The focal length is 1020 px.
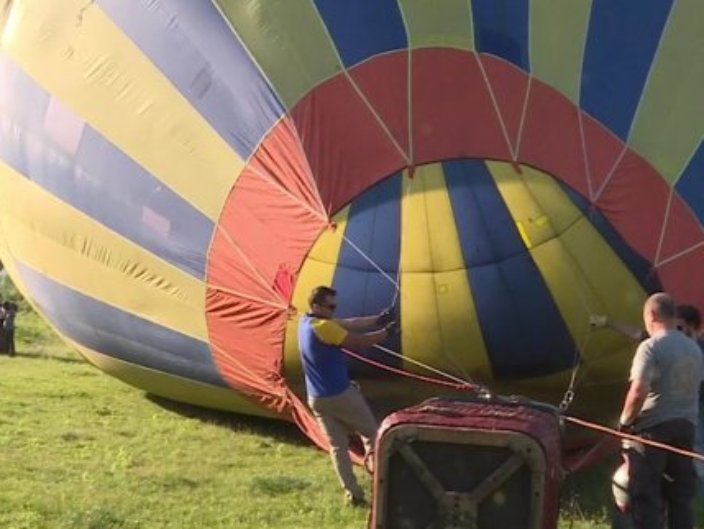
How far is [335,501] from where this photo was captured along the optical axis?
5.22 metres

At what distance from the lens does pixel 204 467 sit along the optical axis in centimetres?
608

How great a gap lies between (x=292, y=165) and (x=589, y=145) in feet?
4.63

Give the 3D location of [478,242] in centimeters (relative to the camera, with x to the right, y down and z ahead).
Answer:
(60, -11, 492)

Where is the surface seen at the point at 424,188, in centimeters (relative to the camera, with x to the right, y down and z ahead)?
(34, -36, 489)

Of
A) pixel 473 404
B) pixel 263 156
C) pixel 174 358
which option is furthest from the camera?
pixel 174 358

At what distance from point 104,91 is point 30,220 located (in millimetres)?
1455

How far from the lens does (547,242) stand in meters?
4.88

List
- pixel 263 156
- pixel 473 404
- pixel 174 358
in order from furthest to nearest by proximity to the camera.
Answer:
pixel 174 358 → pixel 263 156 → pixel 473 404

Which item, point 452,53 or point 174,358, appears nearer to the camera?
point 452,53

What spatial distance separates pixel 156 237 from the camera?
5518mm

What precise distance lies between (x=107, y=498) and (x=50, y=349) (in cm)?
1422

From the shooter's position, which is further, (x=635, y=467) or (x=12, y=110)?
(x=12, y=110)

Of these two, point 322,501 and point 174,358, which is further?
point 174,358

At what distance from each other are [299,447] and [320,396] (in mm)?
1932

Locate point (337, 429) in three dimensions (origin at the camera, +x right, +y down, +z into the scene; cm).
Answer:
(-7, 81, 505)

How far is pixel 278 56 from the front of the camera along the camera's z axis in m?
5.02

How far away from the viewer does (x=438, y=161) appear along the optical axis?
485 centimetres

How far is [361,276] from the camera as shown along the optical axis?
500cm

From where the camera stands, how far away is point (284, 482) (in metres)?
5.60

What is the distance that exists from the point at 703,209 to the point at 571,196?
0.74 meters

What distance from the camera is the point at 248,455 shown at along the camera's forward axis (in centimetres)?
645

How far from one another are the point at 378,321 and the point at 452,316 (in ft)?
1.17
